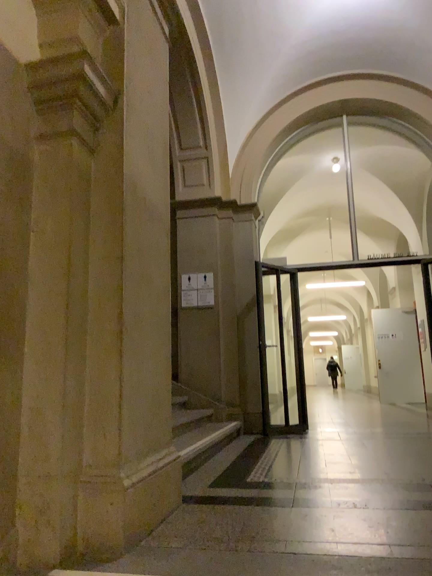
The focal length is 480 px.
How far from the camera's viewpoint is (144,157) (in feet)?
8.69

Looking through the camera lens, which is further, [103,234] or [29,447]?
[103,234]

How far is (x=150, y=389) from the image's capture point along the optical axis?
2395 mm

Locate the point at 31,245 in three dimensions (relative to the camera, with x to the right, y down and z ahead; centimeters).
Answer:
(-73, -15, 191)

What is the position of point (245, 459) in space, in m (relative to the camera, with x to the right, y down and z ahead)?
(0.23, 1.36, 3.66)

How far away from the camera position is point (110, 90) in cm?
222

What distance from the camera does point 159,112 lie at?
281cm

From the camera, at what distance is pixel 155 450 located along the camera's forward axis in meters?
2.36

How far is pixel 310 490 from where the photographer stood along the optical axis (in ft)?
8.97

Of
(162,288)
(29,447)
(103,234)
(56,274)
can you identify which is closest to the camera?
(29,447)

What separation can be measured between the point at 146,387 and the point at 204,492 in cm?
84

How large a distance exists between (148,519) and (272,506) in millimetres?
658

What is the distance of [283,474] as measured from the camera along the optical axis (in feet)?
10.3

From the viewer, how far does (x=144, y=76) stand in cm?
269

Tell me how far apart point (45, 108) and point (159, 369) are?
1.37m

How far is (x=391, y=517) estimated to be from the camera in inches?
86.5

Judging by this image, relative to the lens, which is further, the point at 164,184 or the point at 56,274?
the point at 164,184

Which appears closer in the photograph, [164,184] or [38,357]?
[38,357]

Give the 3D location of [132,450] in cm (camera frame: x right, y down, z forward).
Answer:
(-35, 72, 206)

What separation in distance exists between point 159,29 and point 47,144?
1361 millimetres

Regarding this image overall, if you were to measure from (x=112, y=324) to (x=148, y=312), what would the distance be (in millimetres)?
420

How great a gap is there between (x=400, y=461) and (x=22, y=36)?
11.2 ft

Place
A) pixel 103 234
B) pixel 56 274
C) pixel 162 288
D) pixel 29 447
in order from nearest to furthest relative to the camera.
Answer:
1. pixel 29 447
2. pixel 56 274
3. pixel 103 234
4. pixel 162 288
